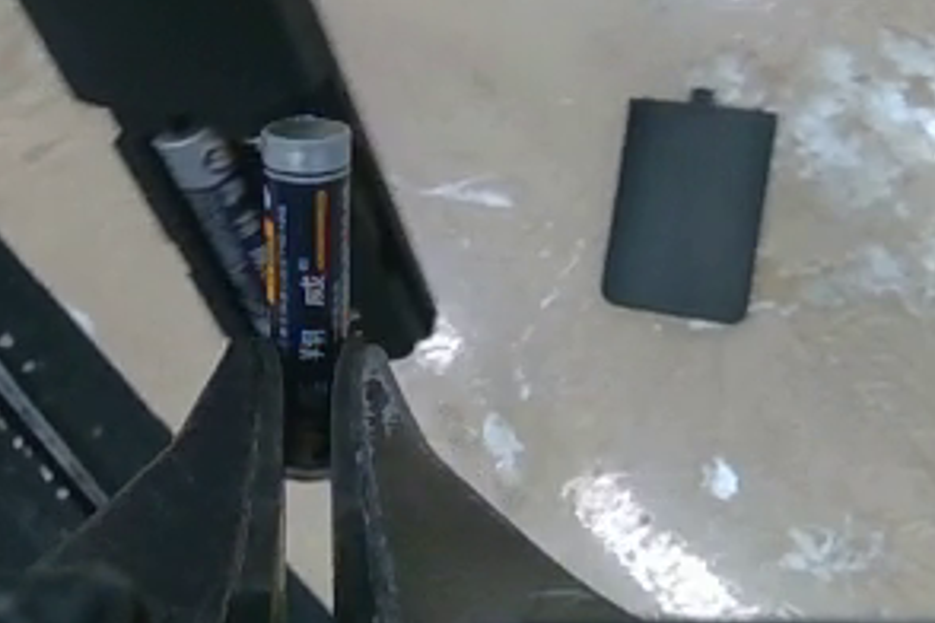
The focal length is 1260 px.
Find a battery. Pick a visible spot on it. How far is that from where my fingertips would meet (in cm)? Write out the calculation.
Where the fingertips would meet: pixel (312, 367), depth ≈ 14.9 cm
Battery: pixel (310, 150), depth ≈ 13.2 cm
Forward = object depth − fingertip depth = 13.2 − 14.9 = -1.7 cm
Right of the fingertips ≈ 0.0 cm
Down from the fingertips ≈ -2.5 cm
Distance = √(forward² + right² + down²) = √((-1.7)² + 0.0² + (-2.5)²) = 3.0 cm
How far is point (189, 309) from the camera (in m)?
0.389
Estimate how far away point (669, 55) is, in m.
0.336
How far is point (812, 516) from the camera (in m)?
0.314
